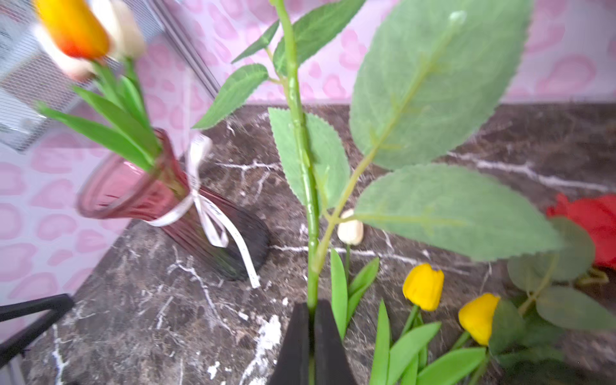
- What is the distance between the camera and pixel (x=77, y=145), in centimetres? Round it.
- Its depth is about 48 cm.
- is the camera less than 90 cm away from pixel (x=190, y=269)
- yes
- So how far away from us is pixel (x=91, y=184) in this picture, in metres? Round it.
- Close to 0.21 m.
